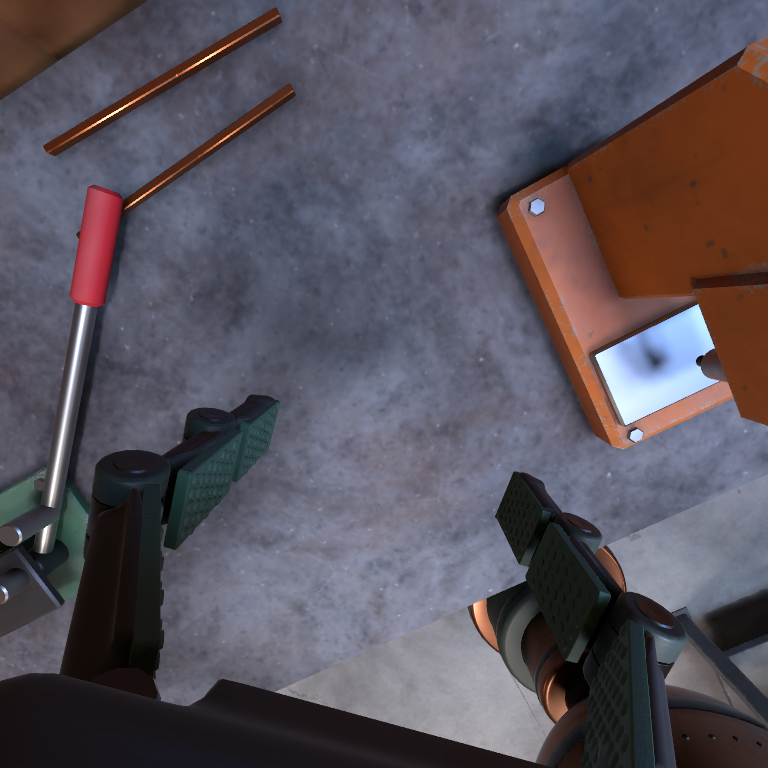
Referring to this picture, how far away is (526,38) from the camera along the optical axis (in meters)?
0.367

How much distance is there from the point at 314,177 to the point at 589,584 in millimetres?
405

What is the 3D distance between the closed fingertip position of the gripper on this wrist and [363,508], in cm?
31.3

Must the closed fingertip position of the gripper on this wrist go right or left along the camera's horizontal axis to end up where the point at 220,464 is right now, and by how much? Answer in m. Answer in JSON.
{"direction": "left", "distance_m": 0.053}

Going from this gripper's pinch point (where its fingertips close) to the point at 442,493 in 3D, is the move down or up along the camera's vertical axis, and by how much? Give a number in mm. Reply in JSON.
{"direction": "down", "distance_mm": 89}

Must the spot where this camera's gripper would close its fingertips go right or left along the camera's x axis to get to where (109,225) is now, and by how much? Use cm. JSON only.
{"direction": "left", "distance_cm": 25.9}

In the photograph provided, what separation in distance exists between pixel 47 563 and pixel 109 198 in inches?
15.37

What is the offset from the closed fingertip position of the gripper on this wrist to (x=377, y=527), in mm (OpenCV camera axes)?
(-10, 132, 297)

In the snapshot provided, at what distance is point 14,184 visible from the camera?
1.308 feet

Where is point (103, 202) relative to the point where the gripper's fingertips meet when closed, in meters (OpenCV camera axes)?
(-0.258, -0.202, 0.193)

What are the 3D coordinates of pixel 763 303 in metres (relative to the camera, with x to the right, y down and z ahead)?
(0.210, -0.045, 0.218)

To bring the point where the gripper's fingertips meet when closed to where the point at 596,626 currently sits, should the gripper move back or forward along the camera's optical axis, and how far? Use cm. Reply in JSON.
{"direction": "back", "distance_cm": 5.2}

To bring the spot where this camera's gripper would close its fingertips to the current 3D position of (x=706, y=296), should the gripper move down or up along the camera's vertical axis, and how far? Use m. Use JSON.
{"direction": "up", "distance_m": 0.093}

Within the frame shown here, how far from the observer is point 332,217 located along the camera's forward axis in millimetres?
400

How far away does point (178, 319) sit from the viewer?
1.383 feet

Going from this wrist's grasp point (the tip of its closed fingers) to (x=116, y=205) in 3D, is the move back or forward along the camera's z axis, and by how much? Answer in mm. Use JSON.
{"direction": "forward", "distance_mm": 201}

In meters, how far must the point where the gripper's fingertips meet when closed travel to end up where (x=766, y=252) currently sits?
0.230

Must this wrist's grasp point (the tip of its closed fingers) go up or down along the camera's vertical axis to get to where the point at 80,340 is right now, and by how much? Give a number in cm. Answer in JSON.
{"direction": "up", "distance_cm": 8.0}

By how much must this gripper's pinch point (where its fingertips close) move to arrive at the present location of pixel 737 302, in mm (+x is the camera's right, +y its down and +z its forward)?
(207, -85, 68)

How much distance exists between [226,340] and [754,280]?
16.86 inches
